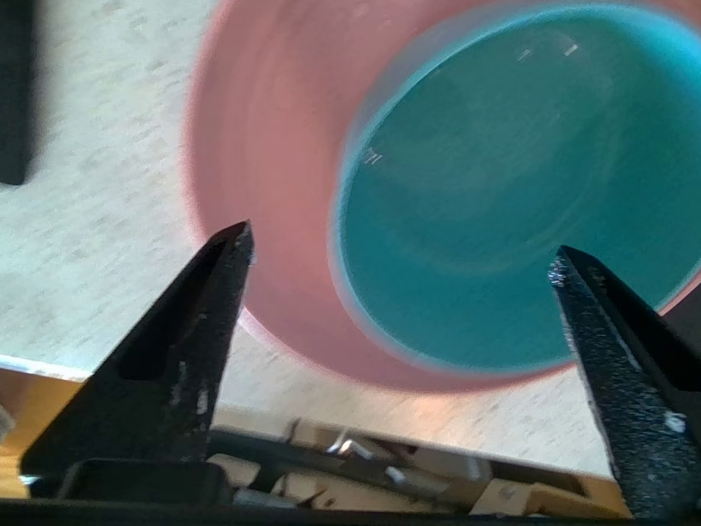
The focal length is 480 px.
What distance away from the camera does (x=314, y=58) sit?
6.46 inches

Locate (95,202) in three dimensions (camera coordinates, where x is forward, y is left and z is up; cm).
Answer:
(19.2, 10.2, 2.4)

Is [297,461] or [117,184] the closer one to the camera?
[117,184]

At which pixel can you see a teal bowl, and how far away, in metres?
(541, 175), 0.185 metres

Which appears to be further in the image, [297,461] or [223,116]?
[297,461]

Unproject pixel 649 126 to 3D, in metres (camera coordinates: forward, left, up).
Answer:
(0.166, -0.106, 0.048)

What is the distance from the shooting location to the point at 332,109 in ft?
0.56

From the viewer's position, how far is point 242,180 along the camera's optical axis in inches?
7.18

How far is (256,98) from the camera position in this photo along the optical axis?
16.8cm

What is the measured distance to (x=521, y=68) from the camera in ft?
0.53

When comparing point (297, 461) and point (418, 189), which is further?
point (297, 461)

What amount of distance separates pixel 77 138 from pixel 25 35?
0.04 meters

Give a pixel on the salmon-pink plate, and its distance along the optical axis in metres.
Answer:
(263,183), 0.184 metres

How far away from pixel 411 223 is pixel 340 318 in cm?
5.9

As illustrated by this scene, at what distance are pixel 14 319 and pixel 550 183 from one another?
24.3 cm

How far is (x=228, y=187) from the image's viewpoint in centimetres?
18.3

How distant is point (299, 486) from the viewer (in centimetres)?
30.3

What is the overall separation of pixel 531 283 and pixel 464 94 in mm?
83

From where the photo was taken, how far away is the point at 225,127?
171mm
